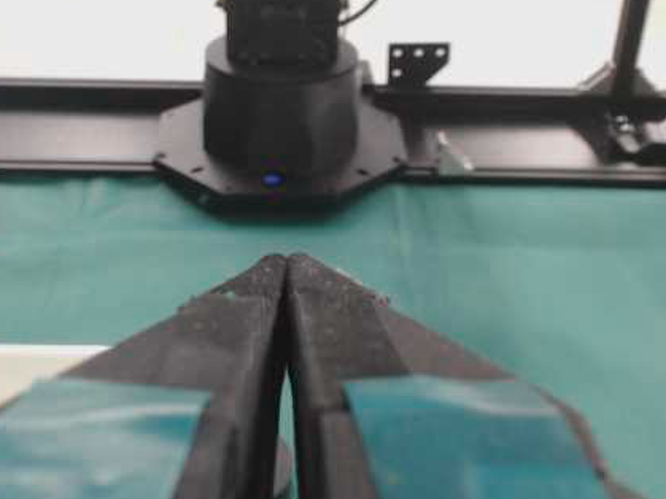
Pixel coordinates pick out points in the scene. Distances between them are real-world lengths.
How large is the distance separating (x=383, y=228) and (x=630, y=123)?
34.1cm

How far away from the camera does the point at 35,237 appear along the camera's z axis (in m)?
0.743

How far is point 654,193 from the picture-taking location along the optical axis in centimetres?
85.0

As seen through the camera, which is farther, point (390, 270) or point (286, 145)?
point (286, 145)

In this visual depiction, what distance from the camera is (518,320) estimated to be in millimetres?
145

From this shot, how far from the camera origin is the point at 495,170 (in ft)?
2.792

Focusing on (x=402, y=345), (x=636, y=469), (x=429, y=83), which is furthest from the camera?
(x=429, y=83)

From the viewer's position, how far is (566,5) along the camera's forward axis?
3168mm

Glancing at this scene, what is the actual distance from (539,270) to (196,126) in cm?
31.9

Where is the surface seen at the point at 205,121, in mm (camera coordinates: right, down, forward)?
(-104, -105, 822)

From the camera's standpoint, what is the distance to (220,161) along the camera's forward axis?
2.655ft

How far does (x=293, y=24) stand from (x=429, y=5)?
7.929ft

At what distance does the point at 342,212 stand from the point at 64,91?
327 mm

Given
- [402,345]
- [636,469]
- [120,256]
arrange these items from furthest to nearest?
[120,256] > [636,469] > [402,345]

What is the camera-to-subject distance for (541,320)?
0.444 feet

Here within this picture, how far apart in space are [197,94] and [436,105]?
230mm

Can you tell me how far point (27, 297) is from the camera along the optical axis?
0.139 meters

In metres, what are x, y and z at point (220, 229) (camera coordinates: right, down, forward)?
(-0.085, -0.015, 0.762)

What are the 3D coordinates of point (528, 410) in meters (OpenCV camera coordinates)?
(0.013, 0.011, 0.069)

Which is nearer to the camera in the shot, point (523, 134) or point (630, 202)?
point (630, 202)

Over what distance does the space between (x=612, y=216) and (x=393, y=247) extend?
18.6cm

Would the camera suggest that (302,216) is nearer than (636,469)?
No

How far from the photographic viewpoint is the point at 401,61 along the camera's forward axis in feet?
3.239
